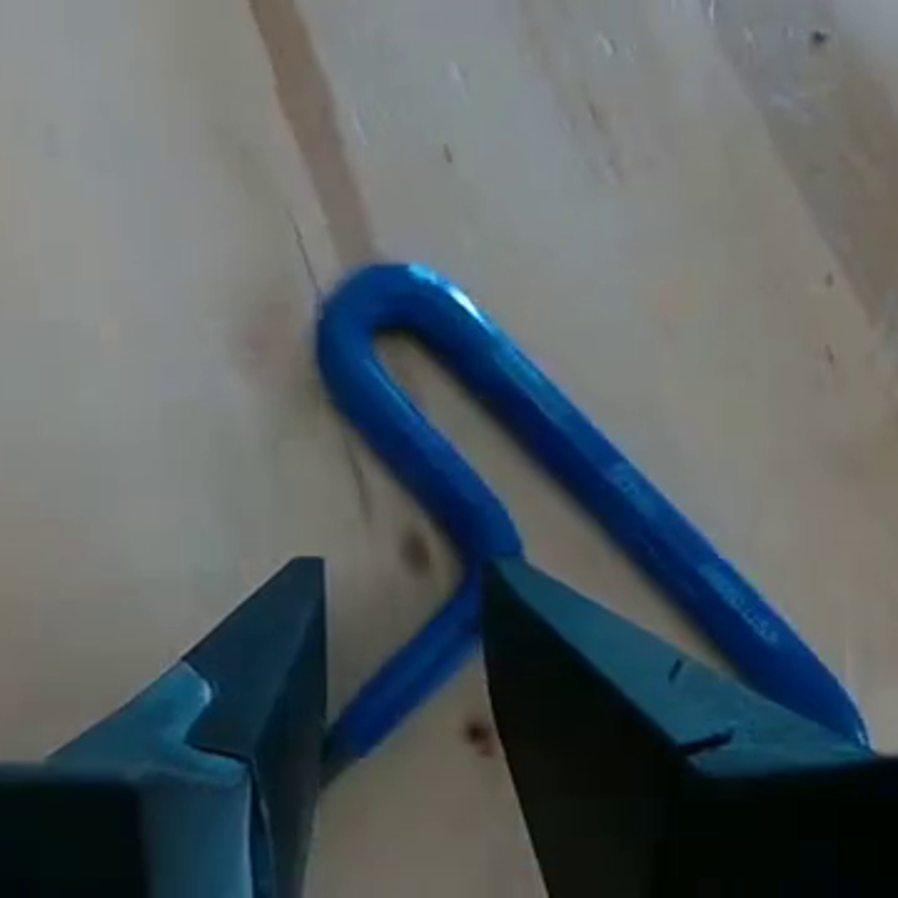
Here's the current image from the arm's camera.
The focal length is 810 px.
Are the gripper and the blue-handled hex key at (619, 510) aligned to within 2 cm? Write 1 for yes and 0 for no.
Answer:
0
